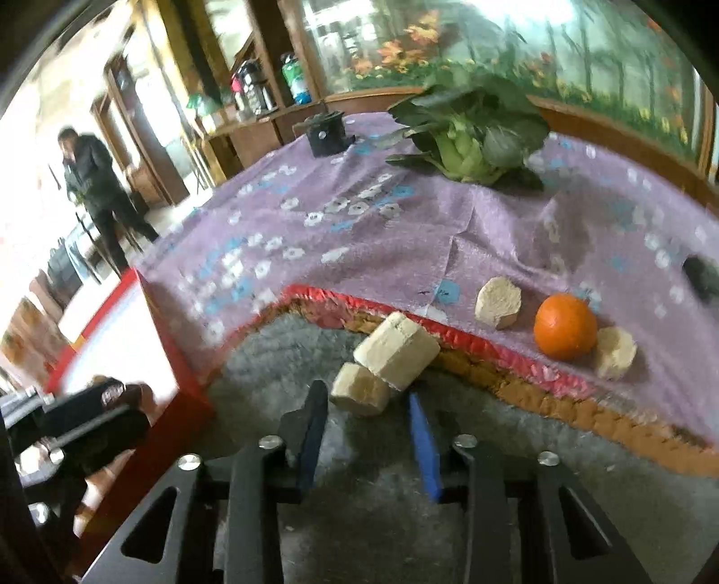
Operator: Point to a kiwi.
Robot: No kiwi in view, so I can't say.
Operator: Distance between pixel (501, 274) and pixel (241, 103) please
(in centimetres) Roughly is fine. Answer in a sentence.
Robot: A string stretched from pixel (501, 274) to pixel (241, 103) would measure 180 cm.
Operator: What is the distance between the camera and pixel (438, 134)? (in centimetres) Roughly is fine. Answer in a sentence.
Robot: Pixel (438, 134) sits 21 cm from the camera.
